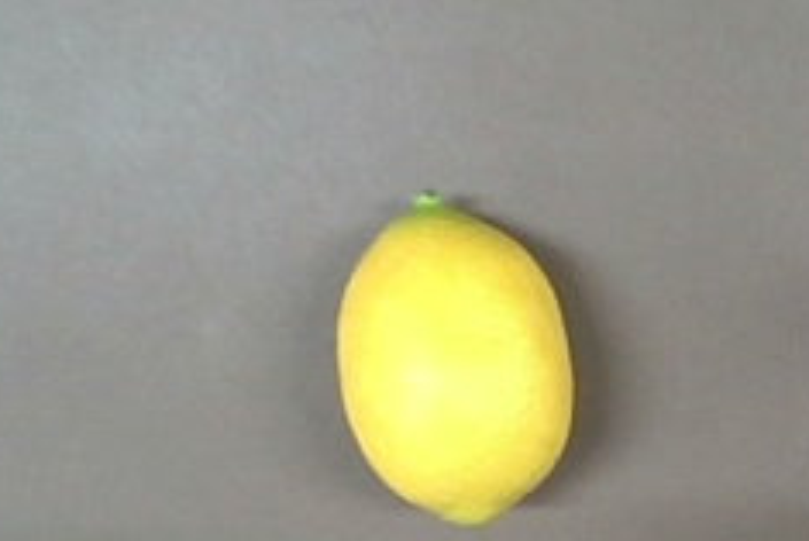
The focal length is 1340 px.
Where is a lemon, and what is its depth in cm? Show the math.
Pixel: (459, 387)
Opposite edges: (355, 266), (552, 463)
Size in the image = sqrt((552 - 355)^2 + (463 - 266)^2) = 279 px
Real size ≈ 7.6 cm
Depth = focal length * real size / size in the image = 1340 * 7.6 / 279 = 36.5 cm
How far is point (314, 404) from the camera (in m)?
0.41
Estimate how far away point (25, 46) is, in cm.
39.7
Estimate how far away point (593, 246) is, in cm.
39.6
